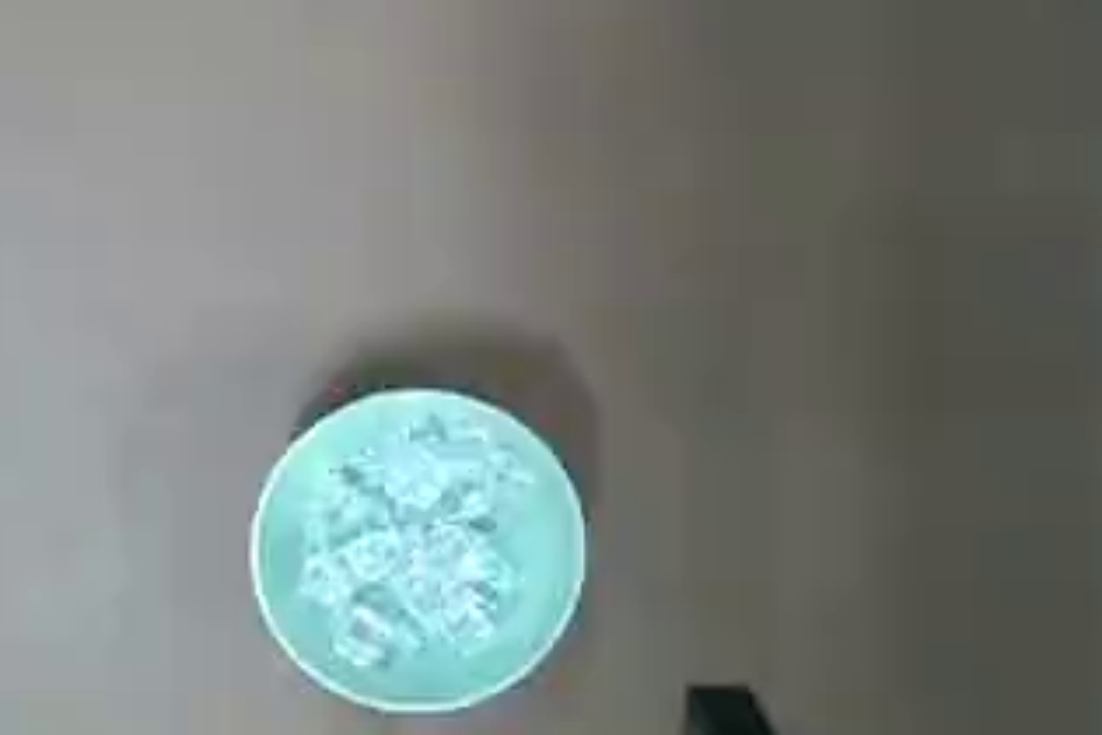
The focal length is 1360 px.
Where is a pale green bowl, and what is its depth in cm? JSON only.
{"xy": [540, 523], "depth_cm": 57.1}
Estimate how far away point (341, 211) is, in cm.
58.7
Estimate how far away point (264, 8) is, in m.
0.576
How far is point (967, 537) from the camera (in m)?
0.606
